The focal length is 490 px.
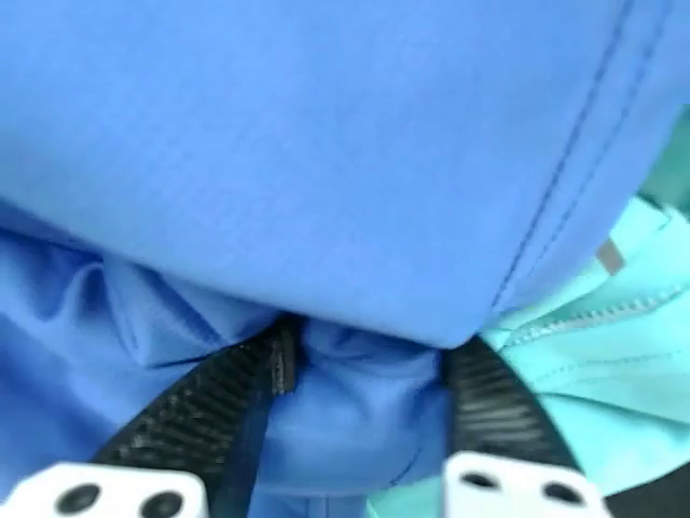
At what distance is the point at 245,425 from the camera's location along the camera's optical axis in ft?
0.307

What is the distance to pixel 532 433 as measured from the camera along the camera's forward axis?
86 mm

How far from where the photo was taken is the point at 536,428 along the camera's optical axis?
8.7cm

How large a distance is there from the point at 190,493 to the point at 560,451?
0.195ft

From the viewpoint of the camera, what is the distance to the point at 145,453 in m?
0.081

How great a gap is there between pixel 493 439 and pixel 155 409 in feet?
0.199

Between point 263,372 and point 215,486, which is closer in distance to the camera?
point 215,486

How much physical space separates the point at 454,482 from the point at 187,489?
4.0 centimetres

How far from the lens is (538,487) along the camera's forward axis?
73 mm

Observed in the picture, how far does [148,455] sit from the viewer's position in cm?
8.1

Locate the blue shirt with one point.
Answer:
(323,162)

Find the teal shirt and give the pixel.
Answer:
(605, 335)

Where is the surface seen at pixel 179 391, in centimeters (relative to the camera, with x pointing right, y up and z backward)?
(-3.0, -2.7, -9.6)

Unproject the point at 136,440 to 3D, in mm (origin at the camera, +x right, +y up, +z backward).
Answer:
(-33, -32, -84)

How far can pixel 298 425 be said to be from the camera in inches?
4.64

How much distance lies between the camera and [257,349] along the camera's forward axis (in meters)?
0.114
